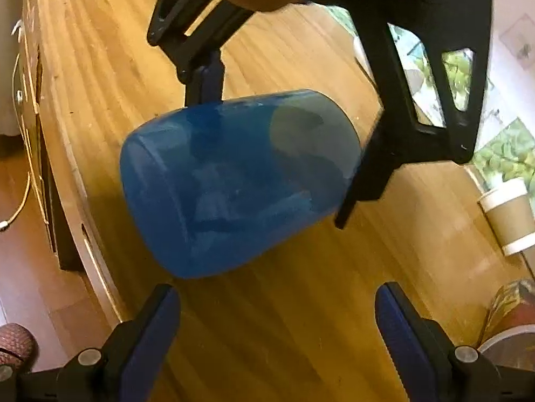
Query: A speaker who always confuses left and right asks for 'the right one' of the paper cup at (506,205) and the blue cup at (218,182) in this picture. Which do they actually want, the blue cup at (218,182) or the paper cup at (506,205)?
Result: the blue cup
Query: Which side of the paper cup at (506,205), right or left in the image, would need padding to protect it from a sideways knock against the blue cup at (218,182)?
Result: left
